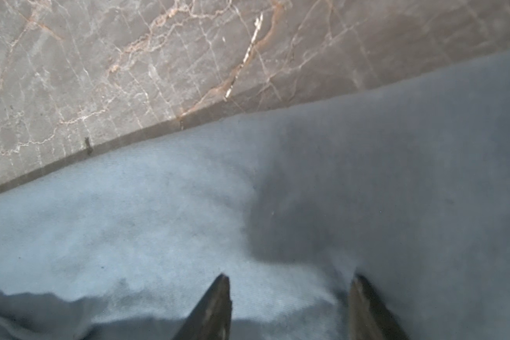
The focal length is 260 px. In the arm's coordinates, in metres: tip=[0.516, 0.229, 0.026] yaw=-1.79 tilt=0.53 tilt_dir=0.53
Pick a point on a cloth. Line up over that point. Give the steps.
Cloth: at (62, 270)
Spot straight below the gripper: (297, 272)
Error right in the image: about -0.144 m
Error up in the image: about -0.027 m
Image right, in the arm's axes = (cos(yaw), sin(yaw)) = (cos(-1.79), sin(-1.79)) = (-0.217, -0.976)
Image up, in the arm's axes = (-sin(yaw), cos(yaw)) = (0.976, -0.217)
Move = error right * image right + error up * image up = -0.144 * (-0.217, -0.976) + (-0.027) * (0.976, -0.217) = (0.005, 0.146) m
Target = tip + move = (0.516, 0.229) + (0.005, 0.146) = (0.521, 0.375) m
Distance to move = sqrt(0.005^2 + 0.146^2) = 0.146 m
Lined up already (within 0.02 m)? 0.146 >= 0.02, so no
